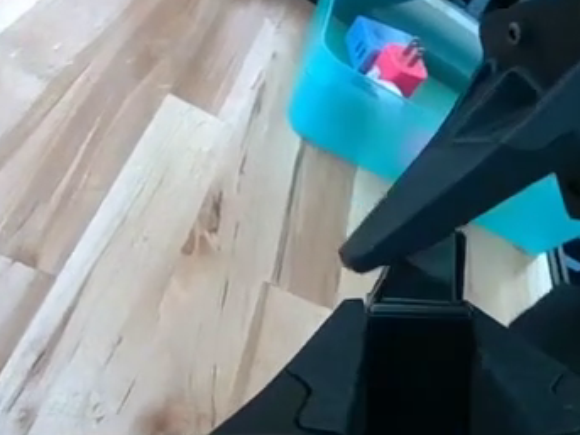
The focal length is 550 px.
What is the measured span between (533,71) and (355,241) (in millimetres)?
63

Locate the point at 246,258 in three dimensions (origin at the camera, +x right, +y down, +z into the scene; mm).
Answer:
(-23, 22, 297)

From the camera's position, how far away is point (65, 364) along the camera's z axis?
0.225 meters

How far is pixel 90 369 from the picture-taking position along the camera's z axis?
22.8 centimetres

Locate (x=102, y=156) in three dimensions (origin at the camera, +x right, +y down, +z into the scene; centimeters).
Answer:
(-9.5, -3.1, 29.4)

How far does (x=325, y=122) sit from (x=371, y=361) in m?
0.293

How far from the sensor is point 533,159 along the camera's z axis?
0.105 m

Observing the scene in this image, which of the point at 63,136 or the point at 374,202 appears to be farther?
the point at 374,202

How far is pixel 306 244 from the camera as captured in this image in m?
0.322

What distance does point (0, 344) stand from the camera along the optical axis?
0.721 ft

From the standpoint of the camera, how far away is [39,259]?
0.810 feet

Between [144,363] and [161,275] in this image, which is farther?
[161,275]

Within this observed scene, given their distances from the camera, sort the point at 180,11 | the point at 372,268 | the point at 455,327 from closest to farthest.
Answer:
1. the point at 455,327
2. the point at 372,268
3. the point at 180,11

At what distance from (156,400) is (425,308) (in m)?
0.177

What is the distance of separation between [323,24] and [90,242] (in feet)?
0.657

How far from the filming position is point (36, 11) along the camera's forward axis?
0.335 m

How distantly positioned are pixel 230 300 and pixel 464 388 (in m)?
0.206

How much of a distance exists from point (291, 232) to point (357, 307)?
22.2 cm

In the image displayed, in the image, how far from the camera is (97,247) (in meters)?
0.262

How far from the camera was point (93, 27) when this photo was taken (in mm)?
348

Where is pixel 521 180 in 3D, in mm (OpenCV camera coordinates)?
(47, -7, 106)

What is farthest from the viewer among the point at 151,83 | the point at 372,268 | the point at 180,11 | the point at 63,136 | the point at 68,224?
the point at 180,11
